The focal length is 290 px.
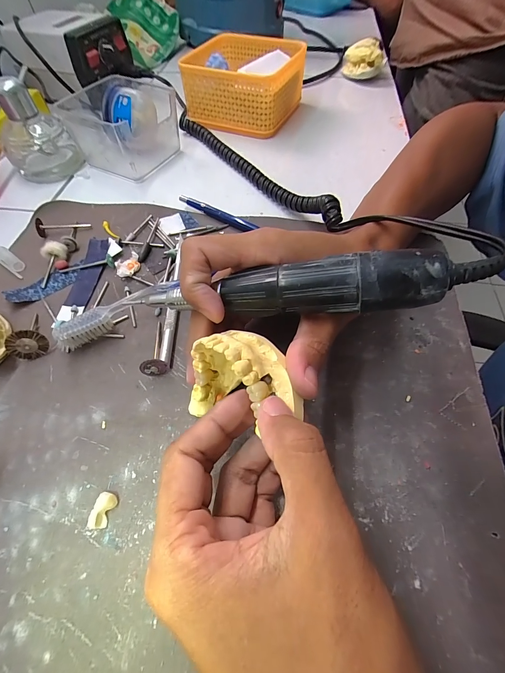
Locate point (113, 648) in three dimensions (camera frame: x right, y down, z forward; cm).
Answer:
(-6.3, 14.1, 13.3)

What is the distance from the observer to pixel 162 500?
0.115 meters

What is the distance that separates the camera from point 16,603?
14.3 cm

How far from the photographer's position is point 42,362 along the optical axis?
0.212 meters

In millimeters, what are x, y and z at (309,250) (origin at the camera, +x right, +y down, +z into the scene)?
(31, -47, 162)

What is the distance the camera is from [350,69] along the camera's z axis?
46.9cm

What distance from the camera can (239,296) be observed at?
0.509ft

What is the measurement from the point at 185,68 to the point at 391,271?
0.394m

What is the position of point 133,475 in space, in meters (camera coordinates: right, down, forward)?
(-0.069, 0.081, 0.172)

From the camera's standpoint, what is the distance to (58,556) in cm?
15.2

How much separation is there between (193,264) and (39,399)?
146mm

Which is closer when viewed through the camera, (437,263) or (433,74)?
(437,263)

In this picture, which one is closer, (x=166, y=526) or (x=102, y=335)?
(x=166, y=526)

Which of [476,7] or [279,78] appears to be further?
[476,7]

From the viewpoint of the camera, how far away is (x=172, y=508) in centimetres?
11.2

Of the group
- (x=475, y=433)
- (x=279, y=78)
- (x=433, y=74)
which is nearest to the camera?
(x=475, y=433)

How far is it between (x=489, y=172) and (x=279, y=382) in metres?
0.294

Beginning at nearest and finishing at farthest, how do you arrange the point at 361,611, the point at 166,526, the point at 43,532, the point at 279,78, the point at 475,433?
1. the point at 361,611
2. the point at 166,526
3. the point at 43,532
4. the point at 475,433
5. the point at 279,78

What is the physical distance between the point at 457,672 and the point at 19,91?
1.748 ft

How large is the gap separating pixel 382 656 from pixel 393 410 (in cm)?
13.2

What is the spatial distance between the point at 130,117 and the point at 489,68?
1.770ft

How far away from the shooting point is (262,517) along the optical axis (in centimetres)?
14.6

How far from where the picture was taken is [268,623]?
8.5 centimetres
